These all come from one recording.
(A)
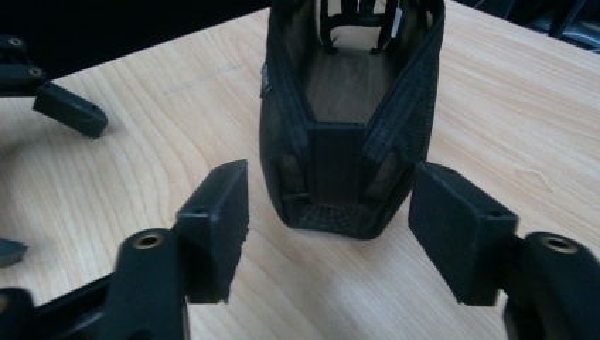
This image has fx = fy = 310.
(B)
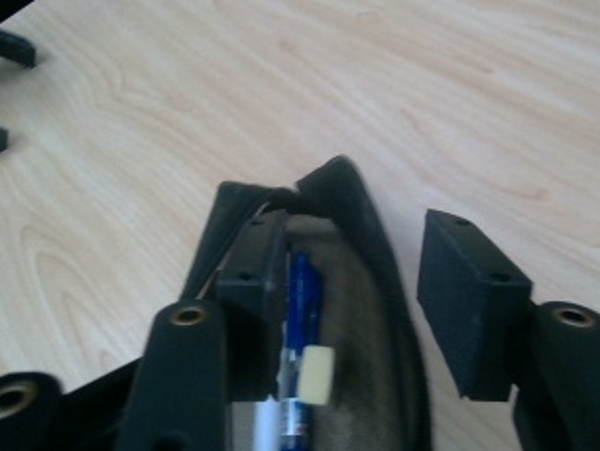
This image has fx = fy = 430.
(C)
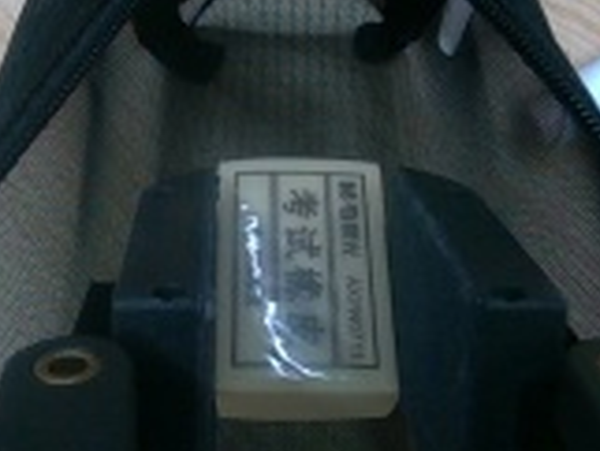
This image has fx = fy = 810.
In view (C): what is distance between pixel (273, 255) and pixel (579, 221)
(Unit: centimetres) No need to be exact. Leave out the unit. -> 9
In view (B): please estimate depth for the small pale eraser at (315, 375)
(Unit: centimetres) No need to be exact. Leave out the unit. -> 18
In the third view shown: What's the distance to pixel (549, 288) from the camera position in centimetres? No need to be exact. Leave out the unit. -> 8
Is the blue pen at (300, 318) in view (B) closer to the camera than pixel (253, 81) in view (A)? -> yes
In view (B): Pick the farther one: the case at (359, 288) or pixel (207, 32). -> pixel (207, 32)
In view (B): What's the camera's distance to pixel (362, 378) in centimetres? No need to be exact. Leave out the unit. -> 20
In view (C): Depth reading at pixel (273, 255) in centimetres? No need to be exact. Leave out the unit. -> 10
